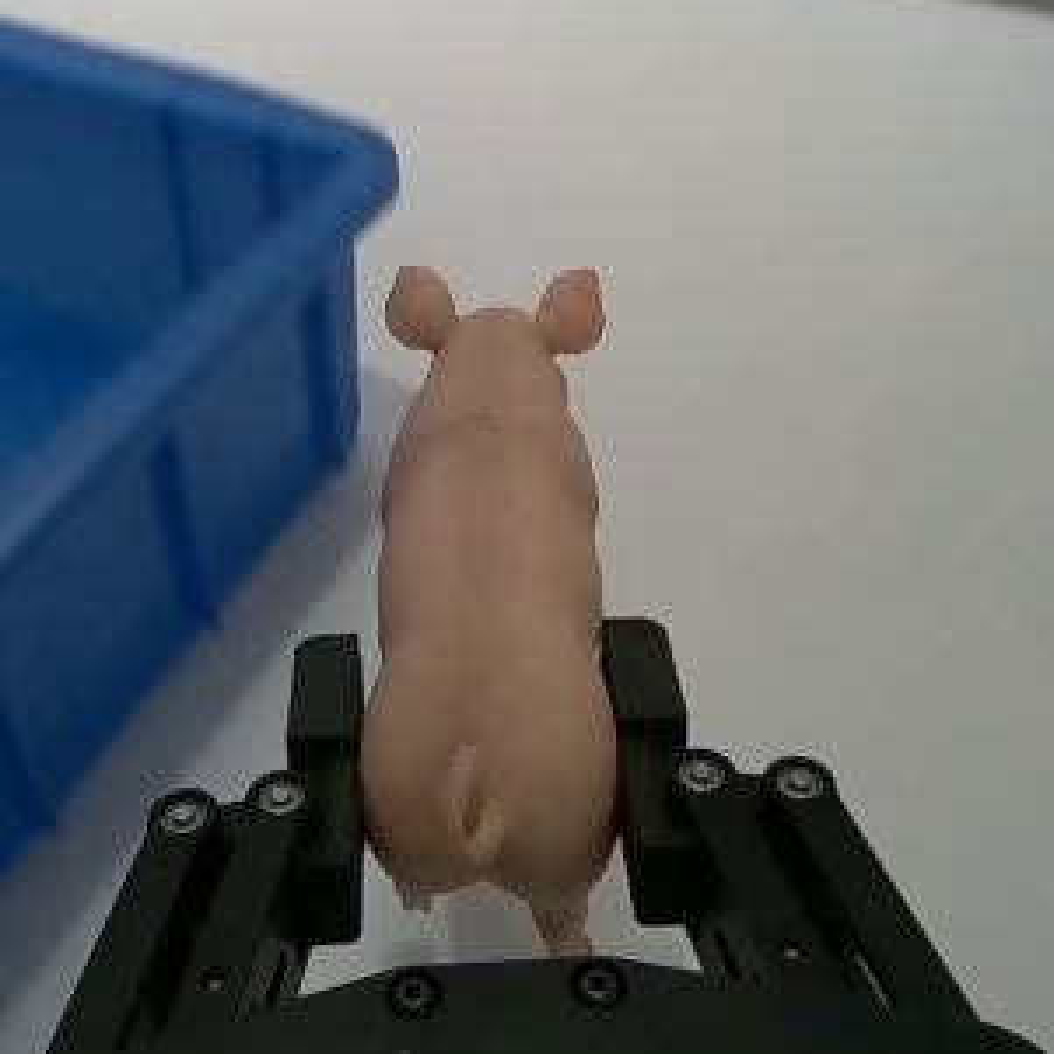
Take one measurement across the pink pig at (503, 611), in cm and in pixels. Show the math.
True span ~ 2.7 cm
Edge pixels: (379, 611), (600, 611)
Apparent span = 600 - 379 = 221 px
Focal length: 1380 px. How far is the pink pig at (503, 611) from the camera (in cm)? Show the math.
Distance from the camera = focal length * true span / apparent span = 1380 * 2.7 / 221 = 16.9 cm
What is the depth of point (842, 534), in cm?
28.2
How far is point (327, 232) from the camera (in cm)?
24.5
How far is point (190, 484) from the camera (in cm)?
23.4
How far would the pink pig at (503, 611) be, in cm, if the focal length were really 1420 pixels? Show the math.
Distance from the camera = focal length * true span / apparent span = 1420 * 2.7 / 221 = 17.3 cm
